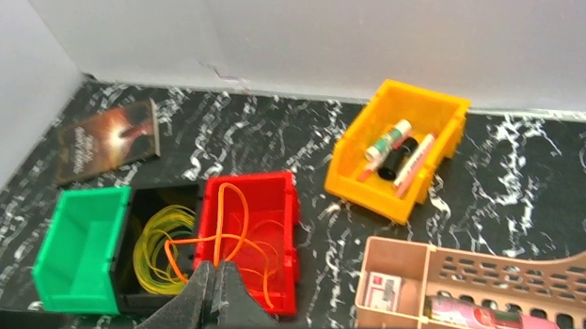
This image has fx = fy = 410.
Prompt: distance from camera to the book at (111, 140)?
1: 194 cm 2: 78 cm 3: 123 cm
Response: 2

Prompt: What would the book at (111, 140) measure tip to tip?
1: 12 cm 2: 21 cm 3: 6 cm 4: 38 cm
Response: 2

